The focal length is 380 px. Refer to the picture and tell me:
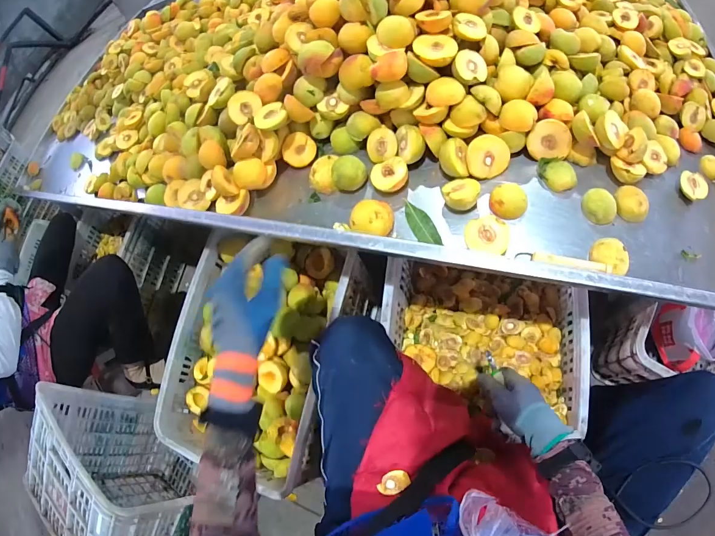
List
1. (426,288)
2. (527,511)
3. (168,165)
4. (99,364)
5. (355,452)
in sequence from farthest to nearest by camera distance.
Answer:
(99,364) → (426,288) → (168,165) → (355,452) → (527,511)

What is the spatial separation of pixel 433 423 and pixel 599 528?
0.28 m

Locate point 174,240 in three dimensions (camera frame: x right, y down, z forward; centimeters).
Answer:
(-59.5, -8.7, 110.7)

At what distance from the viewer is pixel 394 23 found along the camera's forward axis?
0.49 meters

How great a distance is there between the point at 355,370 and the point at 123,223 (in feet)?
3.29

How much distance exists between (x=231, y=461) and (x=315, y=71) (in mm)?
556

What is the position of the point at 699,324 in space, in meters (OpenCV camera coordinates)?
(0.828, 0.146, 0.625)

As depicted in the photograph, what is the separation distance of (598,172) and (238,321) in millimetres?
573

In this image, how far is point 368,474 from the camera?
443 mm

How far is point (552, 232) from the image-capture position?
19.60 inches

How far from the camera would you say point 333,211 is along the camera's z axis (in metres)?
0.60

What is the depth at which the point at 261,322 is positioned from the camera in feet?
1.33

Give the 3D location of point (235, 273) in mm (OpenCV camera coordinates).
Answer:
(-141, 6, 417)

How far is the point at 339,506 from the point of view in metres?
0.45

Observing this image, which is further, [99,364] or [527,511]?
[99,364]

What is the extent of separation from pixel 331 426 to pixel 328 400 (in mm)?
40

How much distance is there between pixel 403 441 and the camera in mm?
464

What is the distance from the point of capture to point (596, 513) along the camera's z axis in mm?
270

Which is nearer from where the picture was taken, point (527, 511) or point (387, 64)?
point (527, 511)

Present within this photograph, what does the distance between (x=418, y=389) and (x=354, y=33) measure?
572mm

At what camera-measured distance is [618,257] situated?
42.4 cm

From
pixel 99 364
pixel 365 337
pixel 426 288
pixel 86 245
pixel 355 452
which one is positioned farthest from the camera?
pixel 86 245
